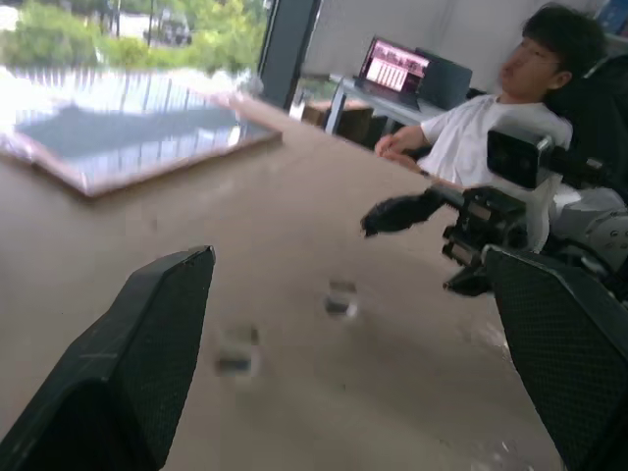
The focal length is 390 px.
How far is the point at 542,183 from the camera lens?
0.906 ft

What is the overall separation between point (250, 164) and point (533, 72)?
2.717 ft

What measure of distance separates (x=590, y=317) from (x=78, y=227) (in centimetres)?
38.2

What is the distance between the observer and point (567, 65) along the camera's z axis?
953mm

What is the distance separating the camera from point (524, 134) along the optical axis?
256 mm

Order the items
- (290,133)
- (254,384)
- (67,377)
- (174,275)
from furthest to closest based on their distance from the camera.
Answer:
(290,133), (254,384), (174,275), (67,377)

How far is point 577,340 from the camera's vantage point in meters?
0.067

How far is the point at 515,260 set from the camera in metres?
0.088

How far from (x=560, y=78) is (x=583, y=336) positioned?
1148 mm

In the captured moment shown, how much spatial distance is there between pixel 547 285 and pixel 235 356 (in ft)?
0.811

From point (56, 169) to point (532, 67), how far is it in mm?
1071

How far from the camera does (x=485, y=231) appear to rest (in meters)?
0.290

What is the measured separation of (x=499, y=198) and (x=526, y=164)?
33 millimetres

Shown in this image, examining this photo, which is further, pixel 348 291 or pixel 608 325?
pixel 348 291

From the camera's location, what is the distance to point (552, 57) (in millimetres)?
955

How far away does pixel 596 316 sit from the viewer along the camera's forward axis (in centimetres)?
6.4

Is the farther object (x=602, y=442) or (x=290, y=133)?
(x=290, y=133)

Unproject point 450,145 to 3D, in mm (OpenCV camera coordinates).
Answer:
(383, -254, 1101)

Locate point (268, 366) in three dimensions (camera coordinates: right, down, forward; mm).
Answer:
(-36, 98, 286)

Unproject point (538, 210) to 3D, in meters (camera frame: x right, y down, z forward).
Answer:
(0.166, -0.018, 0.287)

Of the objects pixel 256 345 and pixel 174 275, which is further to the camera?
pixel 256 345

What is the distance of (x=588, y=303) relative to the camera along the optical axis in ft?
0.219

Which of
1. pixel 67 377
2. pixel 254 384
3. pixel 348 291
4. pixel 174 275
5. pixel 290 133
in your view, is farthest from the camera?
pixel 290 133
